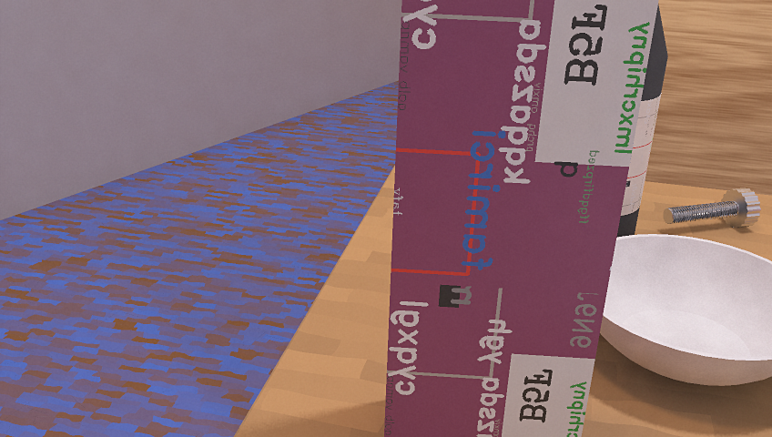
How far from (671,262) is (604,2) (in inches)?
11.14

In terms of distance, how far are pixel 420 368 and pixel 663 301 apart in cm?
23.4

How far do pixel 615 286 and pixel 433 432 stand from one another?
0.204 m

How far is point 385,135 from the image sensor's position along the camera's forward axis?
3376mm

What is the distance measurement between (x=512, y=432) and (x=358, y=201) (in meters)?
2.454

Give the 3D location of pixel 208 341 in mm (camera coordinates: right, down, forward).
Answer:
(-438, 305, 1967)

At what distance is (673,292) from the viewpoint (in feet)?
1.561

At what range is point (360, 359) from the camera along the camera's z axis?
42.4 centimetres

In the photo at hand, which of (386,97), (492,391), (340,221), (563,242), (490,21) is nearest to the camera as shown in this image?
(490,21)

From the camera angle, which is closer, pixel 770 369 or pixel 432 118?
pixel 432 118

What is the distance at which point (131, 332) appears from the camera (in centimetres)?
199.2

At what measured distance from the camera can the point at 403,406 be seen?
30.4cm

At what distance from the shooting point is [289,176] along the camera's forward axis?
2.937 metres

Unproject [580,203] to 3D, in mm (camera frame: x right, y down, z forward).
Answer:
(64, -5, 264)

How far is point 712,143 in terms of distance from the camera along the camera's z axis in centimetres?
79.7

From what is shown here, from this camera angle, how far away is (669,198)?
2.074 ft

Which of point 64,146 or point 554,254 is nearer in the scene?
point 554,254
